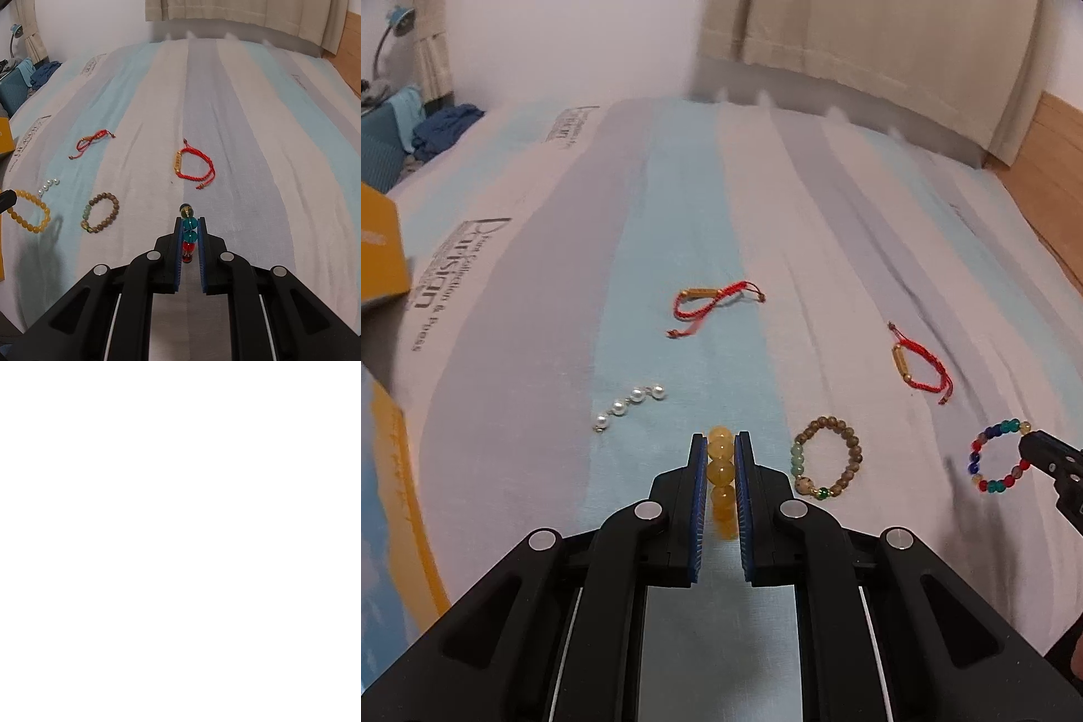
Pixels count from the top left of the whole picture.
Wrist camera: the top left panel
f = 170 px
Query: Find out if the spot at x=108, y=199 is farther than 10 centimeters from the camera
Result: yes
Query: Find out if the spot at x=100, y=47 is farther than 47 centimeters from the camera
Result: yes
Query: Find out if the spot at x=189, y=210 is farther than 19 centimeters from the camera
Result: no
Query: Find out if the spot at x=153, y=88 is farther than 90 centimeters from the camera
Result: no
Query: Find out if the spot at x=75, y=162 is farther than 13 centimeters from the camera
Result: yes
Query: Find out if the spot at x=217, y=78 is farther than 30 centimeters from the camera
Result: yes
